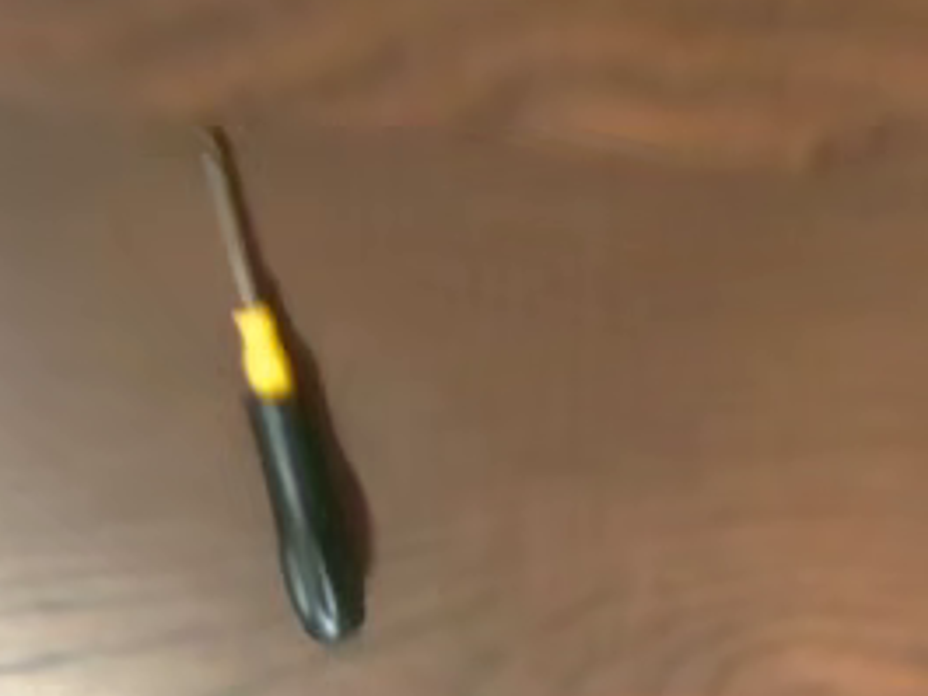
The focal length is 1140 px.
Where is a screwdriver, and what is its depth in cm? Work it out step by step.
Pixel: (302, 494)
Edge pixels: (227, 141), (334, 640)
Size in the image = sqrt((334 - 227)^2 + (640 - 141)^2) = 510 px
Actual size: about 14.5 cm
Depth = focal length * actual size / size in the image = 1140 * 14.5 / 510 = 32.4 cm
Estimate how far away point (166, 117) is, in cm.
31.2
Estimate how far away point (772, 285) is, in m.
0.357
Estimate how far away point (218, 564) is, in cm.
33.4
